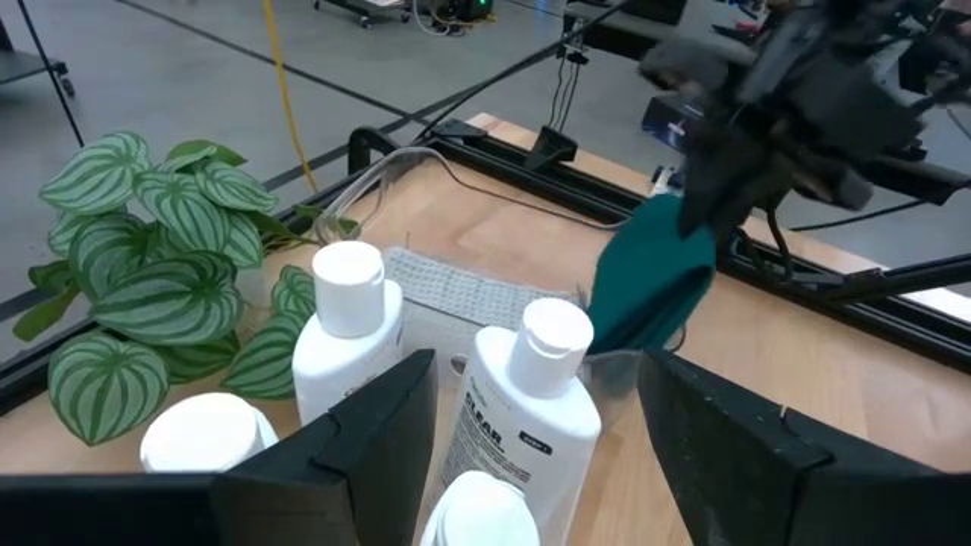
Which of the white cap @ column 349, row 264 or the white squeeze bottle @ column 527, row 419 would a right-to-left scan of the image pass over second?
the white cap

Counting everything to the gripper's left as seen by the camera, is the white cap @ column 349, row 264 one of the things counted?
yes

